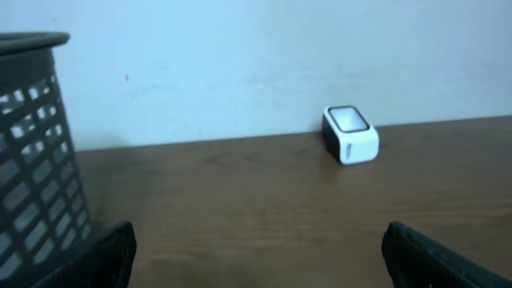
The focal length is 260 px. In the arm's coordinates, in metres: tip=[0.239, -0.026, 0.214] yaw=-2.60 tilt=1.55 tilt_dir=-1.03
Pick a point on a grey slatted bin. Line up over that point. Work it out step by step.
Grey slatted bin: at (45, 219)
Spot straight below the gripper: below the image
Gap right in the image ≈ -0.202 m
Gap up in the image ≈ 0.113 m
Image right, in the arm's axes = (cos(yaw), sin(yaw)) = (cos(-2.60), sin(-2.60)) = (-0.857, -0.516)
Image up, in the arm's axes = (-sin(yaw), cos(yaw)) = (0.516, -0.857)
Move = gap right × image right + gap up × image up = -0.202 × (-0.857, -0.516) + 0.113 × (0.516, -0.857) = (0.231, 0.007) m
Goal = tip + move = (0.239, -0.026) + (0.231, 0.007) = (0.470, -0.019) m
Distance to move = √(0.231² + 0.007²) = 0.231 m
Lined up before the move (within 0.02 m)? 0.231 ≥ 0.02, so no
